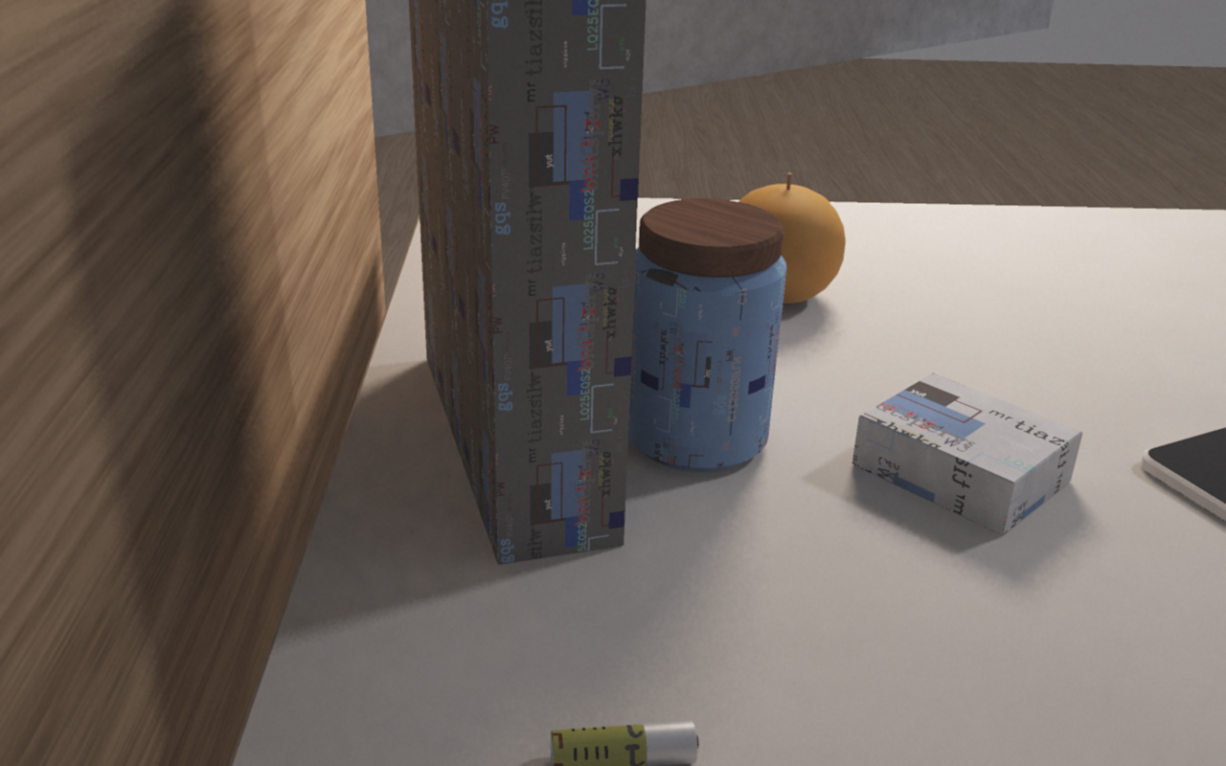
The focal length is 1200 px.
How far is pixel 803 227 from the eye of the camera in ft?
2.376

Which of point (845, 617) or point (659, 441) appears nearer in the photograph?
point (845, 617)

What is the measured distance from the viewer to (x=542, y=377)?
0.481 metres

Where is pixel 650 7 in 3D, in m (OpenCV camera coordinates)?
(0.135, -1.345, 4.301)

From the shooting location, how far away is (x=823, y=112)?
4283mm

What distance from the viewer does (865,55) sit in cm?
504.8

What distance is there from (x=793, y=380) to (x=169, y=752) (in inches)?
14.73

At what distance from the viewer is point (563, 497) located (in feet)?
1.679

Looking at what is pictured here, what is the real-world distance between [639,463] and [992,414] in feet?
0.575

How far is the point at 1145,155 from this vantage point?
3936mm

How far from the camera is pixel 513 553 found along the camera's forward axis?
0.518 metres

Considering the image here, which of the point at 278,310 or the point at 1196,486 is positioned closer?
the point at 1196,486

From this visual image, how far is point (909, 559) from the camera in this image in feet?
1.744

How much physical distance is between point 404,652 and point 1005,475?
0.275 meters

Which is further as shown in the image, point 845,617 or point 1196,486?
point 1196,486

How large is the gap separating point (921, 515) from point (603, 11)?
28.1cm

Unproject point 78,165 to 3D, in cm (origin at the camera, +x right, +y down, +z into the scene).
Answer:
(-16.8, -6.8, 37.7)
